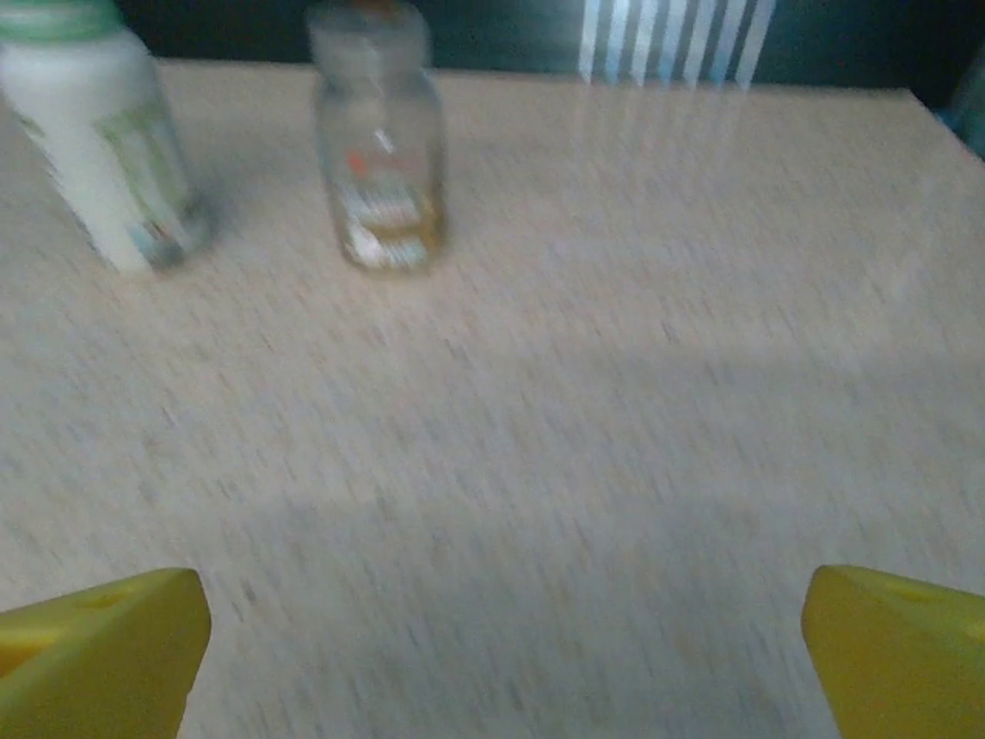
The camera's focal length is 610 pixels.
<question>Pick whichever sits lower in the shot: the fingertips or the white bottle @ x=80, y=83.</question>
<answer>the fingertips</answer>
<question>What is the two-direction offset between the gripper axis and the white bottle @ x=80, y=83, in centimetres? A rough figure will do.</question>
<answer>left 14; up 7</answer>
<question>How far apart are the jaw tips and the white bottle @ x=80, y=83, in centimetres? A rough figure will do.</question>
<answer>23</answer>
